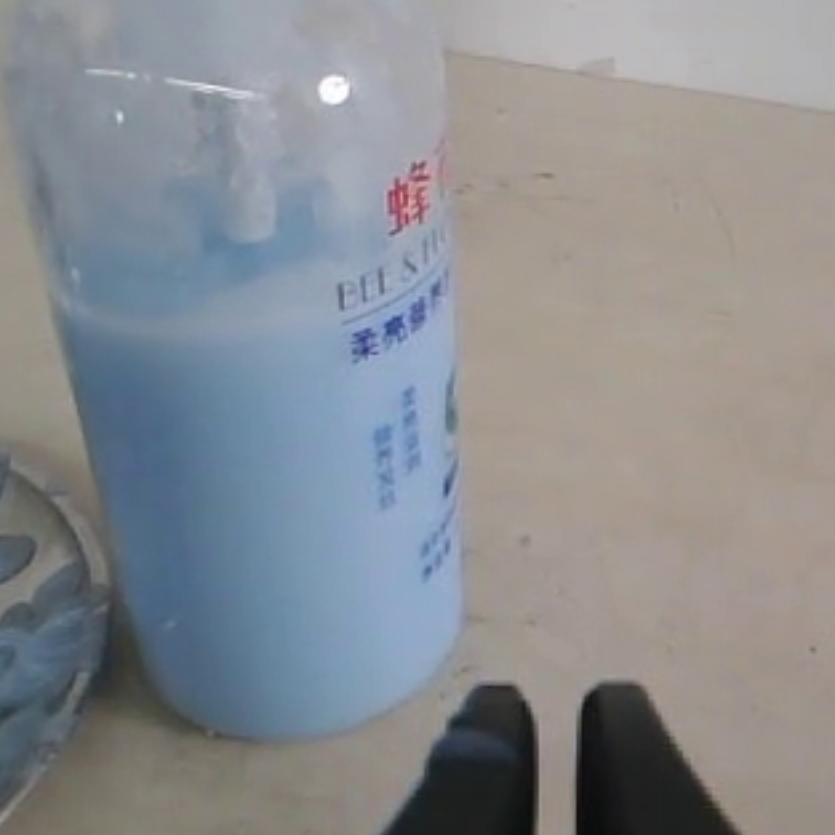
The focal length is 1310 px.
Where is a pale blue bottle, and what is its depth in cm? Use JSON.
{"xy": [230, 73], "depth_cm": 23.3}
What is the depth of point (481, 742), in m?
0.101
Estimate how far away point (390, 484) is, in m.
0.284
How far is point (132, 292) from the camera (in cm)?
24.8
